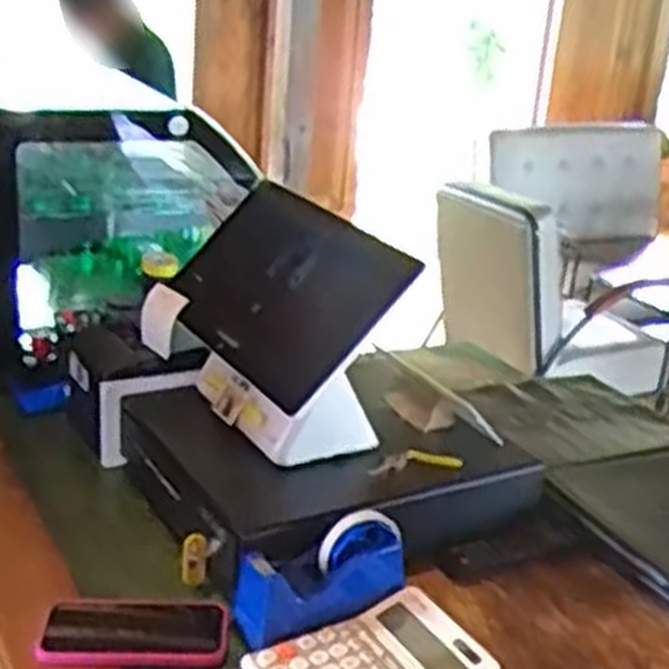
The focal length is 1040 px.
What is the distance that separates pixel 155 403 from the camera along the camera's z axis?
4.068ft

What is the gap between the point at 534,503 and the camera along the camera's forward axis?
1109mm

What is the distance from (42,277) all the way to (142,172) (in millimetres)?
662

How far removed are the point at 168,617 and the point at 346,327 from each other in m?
0.318

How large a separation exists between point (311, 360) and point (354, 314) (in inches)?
2.44

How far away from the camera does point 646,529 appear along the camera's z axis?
3.671 feet

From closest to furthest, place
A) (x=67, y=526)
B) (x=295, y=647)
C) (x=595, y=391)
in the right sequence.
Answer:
(x=295, y=647) < (x=67, y=526) < (x=595, y=391)

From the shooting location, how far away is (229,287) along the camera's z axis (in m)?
1.160

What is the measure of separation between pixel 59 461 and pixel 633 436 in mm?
732

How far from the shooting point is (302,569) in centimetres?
100.1

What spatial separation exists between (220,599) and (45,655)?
179 millimetres

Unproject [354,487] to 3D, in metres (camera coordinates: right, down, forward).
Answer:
(0.022, 0.164, 1.113)

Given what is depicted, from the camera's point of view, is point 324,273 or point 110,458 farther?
point 110,458

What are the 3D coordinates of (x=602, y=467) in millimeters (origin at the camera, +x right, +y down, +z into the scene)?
(317, 157, 1219)

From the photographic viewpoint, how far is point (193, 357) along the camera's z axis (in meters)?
1.262

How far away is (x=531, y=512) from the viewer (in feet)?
3.640

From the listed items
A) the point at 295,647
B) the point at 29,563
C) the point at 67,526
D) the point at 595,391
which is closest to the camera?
the point at 295,647

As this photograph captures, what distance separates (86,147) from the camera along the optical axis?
6.788 ft

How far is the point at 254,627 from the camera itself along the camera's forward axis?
3.078 ft

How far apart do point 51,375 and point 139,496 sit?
24.4 centimetres

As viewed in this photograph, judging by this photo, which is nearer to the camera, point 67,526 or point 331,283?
point 331,283

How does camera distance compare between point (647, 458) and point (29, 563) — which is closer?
point (29, 563)

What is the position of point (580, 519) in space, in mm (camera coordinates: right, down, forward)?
(265, 199, 1109)
